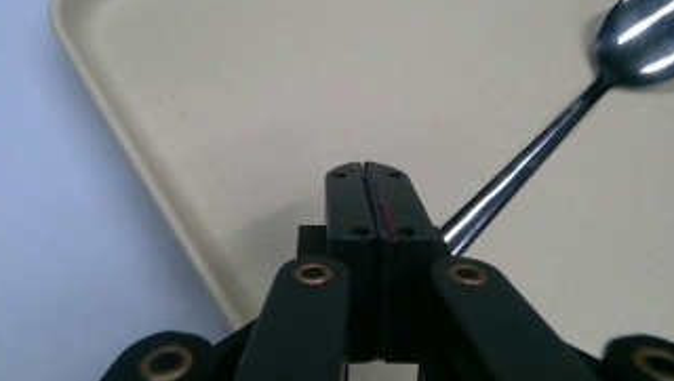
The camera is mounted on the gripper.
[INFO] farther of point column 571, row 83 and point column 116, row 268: point column 571, row 83
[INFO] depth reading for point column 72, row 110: 5.3 inches
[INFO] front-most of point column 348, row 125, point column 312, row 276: point column 312, row 276
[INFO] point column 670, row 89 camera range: 7.4 inches
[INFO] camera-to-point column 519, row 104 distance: 6.5 inches
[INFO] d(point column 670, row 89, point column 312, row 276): 7.3 inches
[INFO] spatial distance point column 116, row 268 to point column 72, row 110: 2.1 inches
